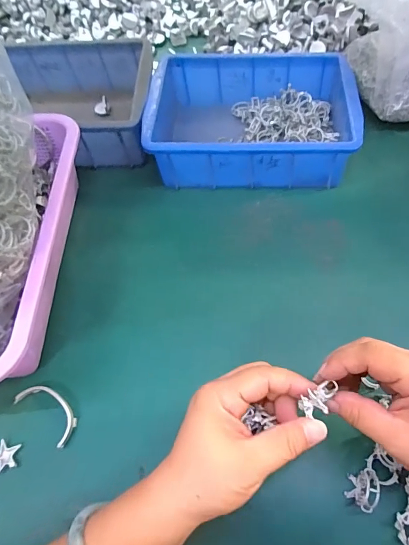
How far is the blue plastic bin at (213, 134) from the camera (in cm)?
45.1
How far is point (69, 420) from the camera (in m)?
0.312
